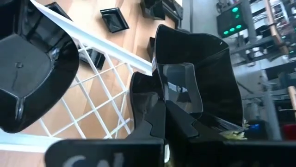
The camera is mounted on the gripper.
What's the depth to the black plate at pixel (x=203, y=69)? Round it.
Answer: Approximately 6 in
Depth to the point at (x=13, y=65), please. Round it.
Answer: Approximately 5 in
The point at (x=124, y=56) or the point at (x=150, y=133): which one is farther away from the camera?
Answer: The point at (x=124, y=56)
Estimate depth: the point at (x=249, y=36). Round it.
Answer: Approximately 115 in
